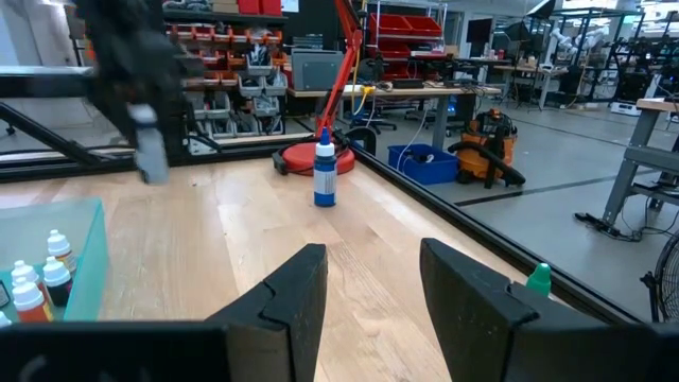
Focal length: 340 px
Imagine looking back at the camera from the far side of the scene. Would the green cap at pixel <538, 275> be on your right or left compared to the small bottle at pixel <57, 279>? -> left
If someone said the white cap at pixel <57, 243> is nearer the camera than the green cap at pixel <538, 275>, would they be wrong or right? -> wrong
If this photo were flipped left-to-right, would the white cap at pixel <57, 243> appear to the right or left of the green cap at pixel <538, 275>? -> right
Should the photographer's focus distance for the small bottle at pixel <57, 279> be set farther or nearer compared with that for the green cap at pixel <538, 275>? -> farther
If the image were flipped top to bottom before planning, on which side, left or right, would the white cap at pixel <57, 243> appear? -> left
